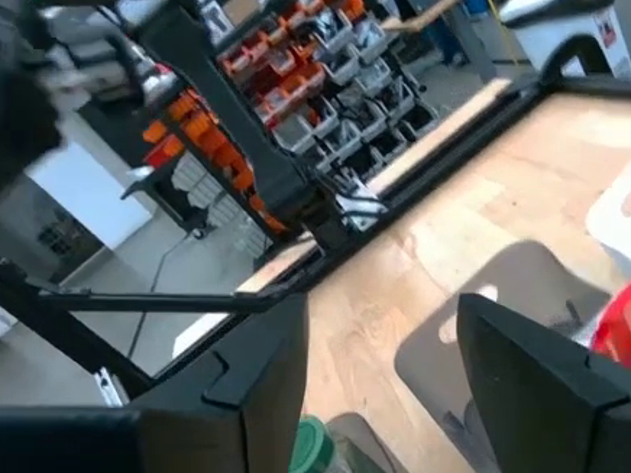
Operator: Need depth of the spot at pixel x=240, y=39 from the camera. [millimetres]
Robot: Roughly 2096 mm.
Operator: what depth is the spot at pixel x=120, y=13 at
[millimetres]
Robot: Roughly 566 mm.
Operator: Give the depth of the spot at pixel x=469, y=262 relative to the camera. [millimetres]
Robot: Roughly 491 mm.
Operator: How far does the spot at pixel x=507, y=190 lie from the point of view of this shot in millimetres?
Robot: Roughly 540 mm.
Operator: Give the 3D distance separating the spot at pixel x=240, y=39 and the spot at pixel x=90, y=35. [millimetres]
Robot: Roughly 1986 mm.
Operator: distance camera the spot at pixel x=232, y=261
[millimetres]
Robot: Roughly 3459 mm.
